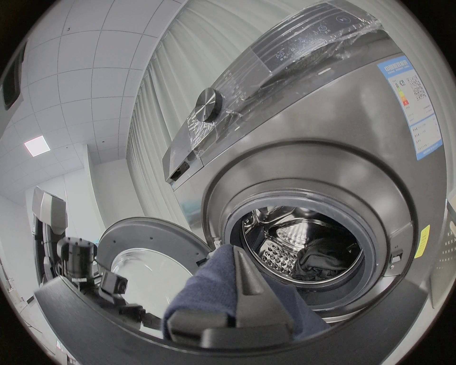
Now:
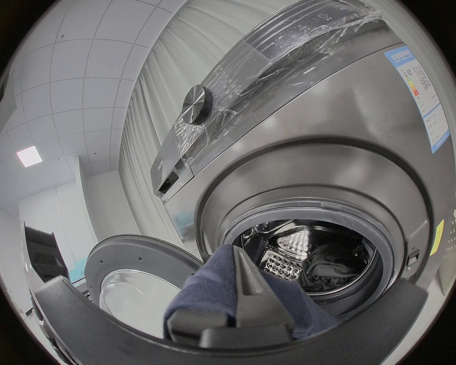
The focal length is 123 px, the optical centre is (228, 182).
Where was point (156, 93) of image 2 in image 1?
[166, 84]
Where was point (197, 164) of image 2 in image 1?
[207, 156]
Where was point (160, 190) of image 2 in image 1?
[172, 178]
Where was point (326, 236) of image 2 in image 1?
[324, 231]
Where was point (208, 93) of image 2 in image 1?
[218, 95]
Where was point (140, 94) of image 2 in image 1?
[149, 85]
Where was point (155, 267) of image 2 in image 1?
[164, 246]
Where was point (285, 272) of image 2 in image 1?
[281, 261]
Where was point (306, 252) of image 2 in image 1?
[303, 244]
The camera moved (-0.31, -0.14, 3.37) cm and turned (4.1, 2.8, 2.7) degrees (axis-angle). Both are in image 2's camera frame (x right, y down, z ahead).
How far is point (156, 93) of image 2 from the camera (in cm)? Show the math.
Match in image 1: (166, 84)
Lens distortion: too large to triangulate
Depth ≈ 104.7 cm
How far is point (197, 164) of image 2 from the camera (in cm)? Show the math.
Match in image 1: (207, 156)
Lens distortion: small
Corrected for the turn = (207, 156) rotated by (-4.1, -2.8, -2.7) degrees = (200, 166)
Parallax in x = 200 − 197 = 3 px, too small to triangulate
Depth ≈ 19.6 cm
